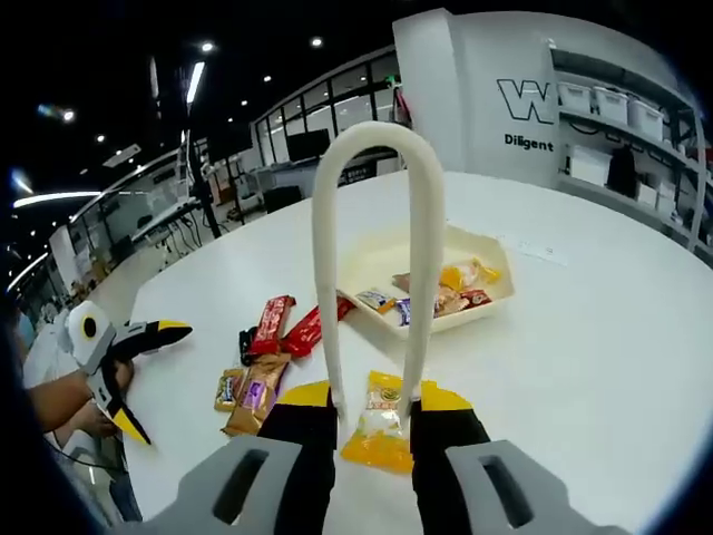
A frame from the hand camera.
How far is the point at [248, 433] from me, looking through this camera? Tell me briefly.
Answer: Measured from the camera, the point at [248, 433] is 13.3 centimetres away.
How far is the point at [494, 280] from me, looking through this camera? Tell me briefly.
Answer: Measured from the camera, the point at [494, 280] is 23.6 centimetres away.
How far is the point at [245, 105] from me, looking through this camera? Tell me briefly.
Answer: Measured from the camera, the point at [245, 105] is 350.3 centimetres away.
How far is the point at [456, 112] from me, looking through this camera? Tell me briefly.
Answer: Measured from the camera, the point at [456, 112] is 179.3 centimetres away.
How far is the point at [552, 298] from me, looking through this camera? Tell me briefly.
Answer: Measured from the camera, the point at [552, 298] is 22.0 centimetres away.
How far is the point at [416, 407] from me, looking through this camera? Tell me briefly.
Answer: Measured from the camera, the point at [416, 407] is 8.1 centimetres away.
